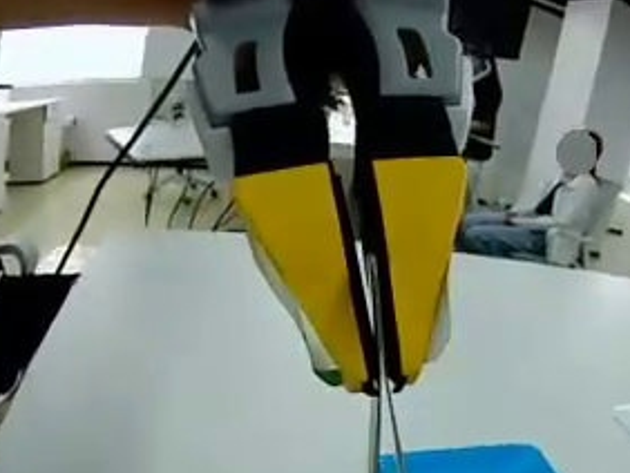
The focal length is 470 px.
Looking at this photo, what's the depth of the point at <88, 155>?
I'd estimate 421.1 centimeters.
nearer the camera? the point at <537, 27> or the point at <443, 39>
The point at <443, 39> is nearer.
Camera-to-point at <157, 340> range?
About 43.2 centimeters.
